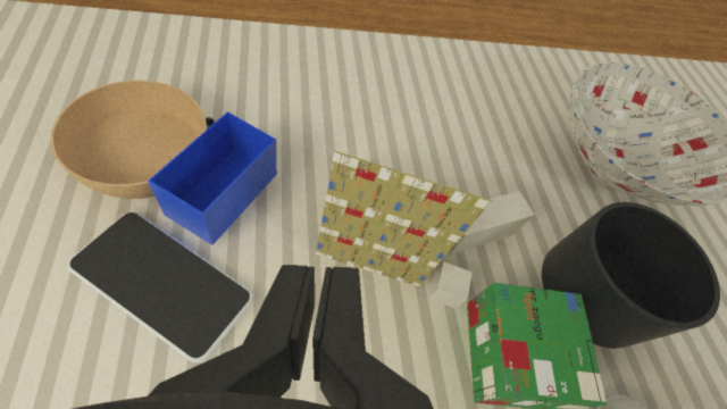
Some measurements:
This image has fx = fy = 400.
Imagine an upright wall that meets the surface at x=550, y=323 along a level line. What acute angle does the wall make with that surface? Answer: Approximately 90 deg
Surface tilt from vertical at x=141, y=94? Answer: Approximately 13 deg
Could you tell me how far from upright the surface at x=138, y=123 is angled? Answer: Approximately 90 deg
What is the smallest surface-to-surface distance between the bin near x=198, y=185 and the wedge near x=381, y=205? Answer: Approximately 6.8 cm
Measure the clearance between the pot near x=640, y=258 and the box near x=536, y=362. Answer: Approximately 1.1 cm
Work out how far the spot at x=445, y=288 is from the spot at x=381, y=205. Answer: Approximately 12.1 cm
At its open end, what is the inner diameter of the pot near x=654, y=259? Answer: Approximately 11.1 cm
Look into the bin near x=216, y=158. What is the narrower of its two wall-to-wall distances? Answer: Approximately 5.4 cm
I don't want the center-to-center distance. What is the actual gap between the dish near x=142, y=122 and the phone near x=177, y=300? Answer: Approximately 1.3 cm
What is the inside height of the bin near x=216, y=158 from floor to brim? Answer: Approximately 5.7 cm
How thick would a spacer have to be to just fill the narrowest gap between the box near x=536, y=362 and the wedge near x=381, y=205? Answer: Approximately 4.9 cm
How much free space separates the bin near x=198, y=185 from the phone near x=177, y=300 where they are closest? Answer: Approximately 1.3 cm
